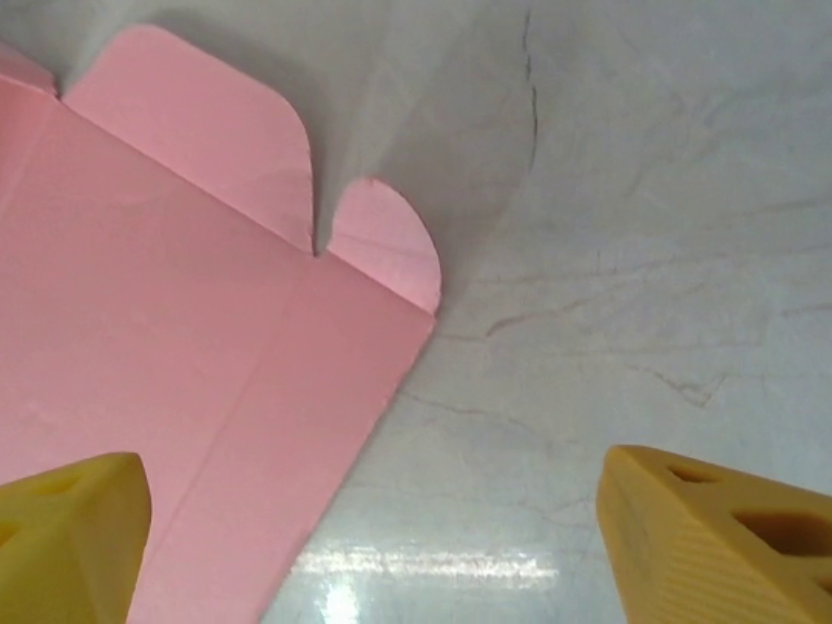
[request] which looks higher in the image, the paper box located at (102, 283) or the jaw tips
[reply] The paper box located at (102, 283)
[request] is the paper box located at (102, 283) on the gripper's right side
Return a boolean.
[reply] False
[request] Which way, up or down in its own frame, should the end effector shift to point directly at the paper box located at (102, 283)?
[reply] down
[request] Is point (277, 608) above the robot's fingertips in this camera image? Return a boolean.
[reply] False
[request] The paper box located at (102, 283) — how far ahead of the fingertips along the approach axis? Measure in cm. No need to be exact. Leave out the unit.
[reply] 10
